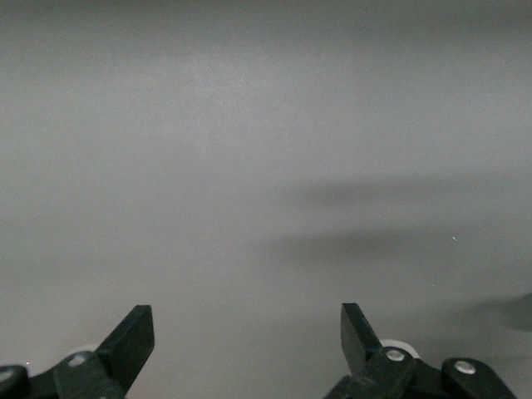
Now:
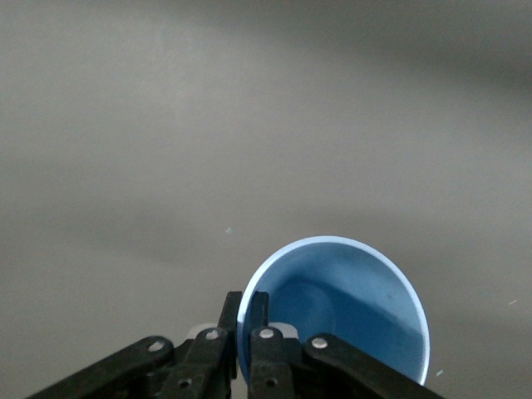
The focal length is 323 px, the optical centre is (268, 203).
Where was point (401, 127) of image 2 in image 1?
out of view
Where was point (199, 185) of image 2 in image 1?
[419, 201]
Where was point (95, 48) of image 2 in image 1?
[293, 90]
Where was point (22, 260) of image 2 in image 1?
[244, 316]
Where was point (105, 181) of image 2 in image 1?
[320, 219]
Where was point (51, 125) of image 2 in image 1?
[258, 177]
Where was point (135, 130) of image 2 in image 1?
[345, 161]
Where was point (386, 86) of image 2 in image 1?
out of view
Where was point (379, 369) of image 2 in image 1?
on the gripper
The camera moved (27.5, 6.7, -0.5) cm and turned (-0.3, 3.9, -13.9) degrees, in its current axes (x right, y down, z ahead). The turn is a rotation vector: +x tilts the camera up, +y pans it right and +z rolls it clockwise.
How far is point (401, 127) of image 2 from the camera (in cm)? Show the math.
In image 1: out of view, so can't triangulate
Depth ≈ 43.8 cm
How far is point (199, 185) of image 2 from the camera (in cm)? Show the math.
In image 1: (419, 201)
Lens distortion: small
With the camera's turn undone = (419, 201) rotated by (0.3, -3.9, 13.9) degrees = (390, 232)
Shift in x = 390 − 199 = 191 px
Pixels from centre = 390 − 268 = 122 px
Depth = (focal length × move right − pixels from centre × move ahead) ÷ shift = (323 × 27.5 − 122 × (-0.5)) ÷ 191 = (8882.5 − (-61)) ÷ 191 = 8943.5 ÷ 191 = 46.8 cm
